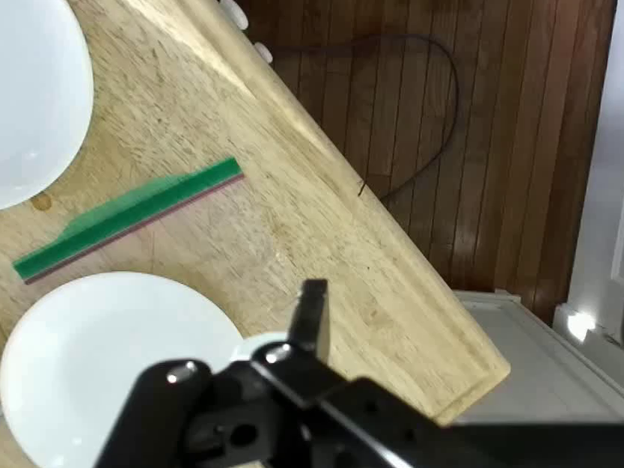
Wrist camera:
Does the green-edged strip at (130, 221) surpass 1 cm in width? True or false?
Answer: true
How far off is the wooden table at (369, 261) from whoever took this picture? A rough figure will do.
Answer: The wooden table at (369, 261) sits about 41 cm away.
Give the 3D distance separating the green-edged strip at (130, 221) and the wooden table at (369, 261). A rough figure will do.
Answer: That's roughly 17 cm.
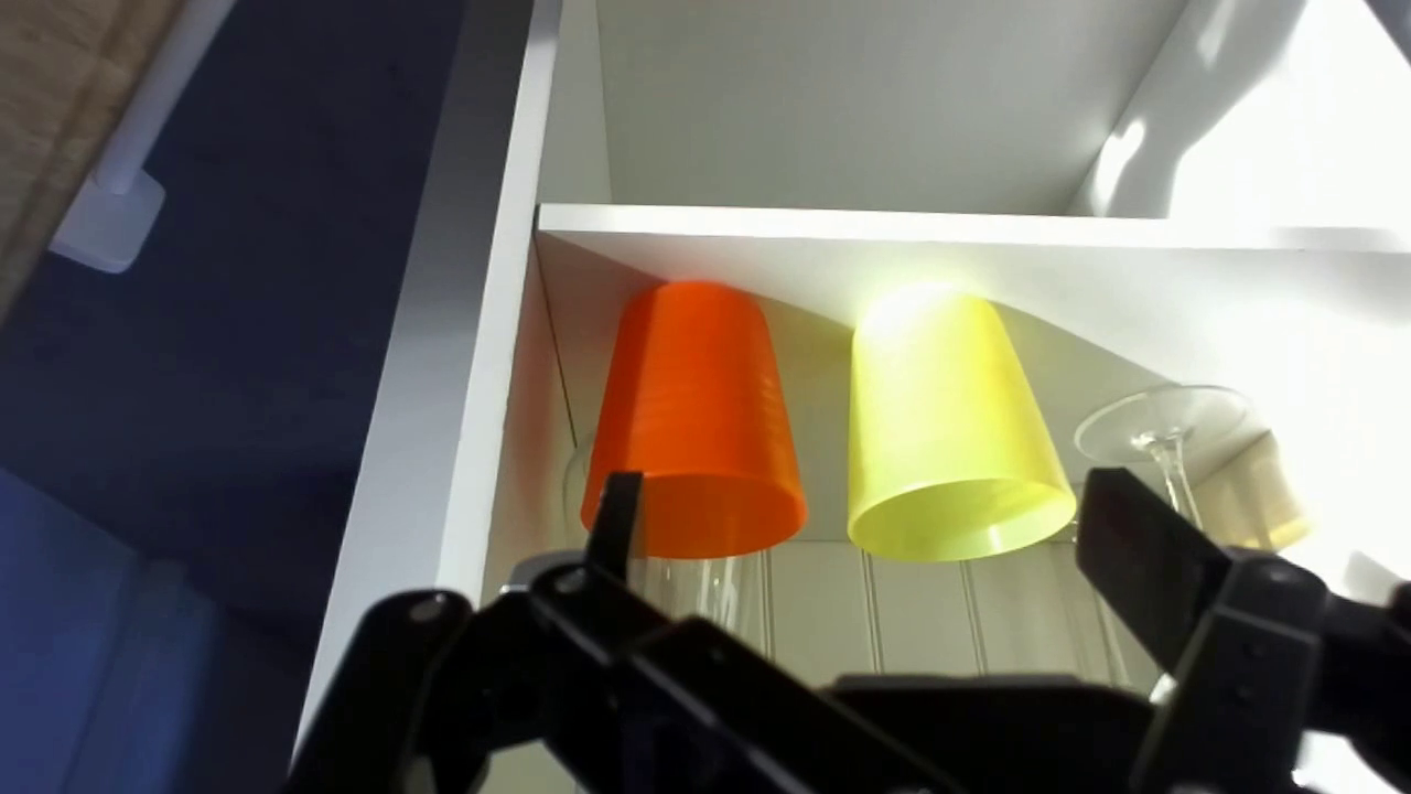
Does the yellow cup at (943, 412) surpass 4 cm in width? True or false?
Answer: true
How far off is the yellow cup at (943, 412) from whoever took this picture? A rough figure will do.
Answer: The yellow cup at (943, 412) sits about 27 cm away.
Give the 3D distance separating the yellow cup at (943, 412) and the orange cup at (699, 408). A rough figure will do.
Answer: That's roughly 8 cm.
